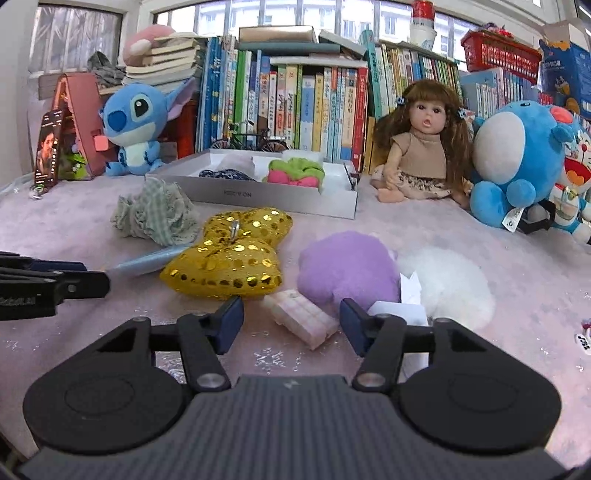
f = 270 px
What distance separates the gold sequin bow at pixel (229, 259) from the purple plush at pixel (347, 273), in centimeters? 7.9
Distance of the pale pink ridged block at pixel (303, 321) from the lens, in centimeters? 15.3
Please tell me the depth of the gold sequin bow at pixel (229, 259) as seen from the camera. (in centimeters) 16.7
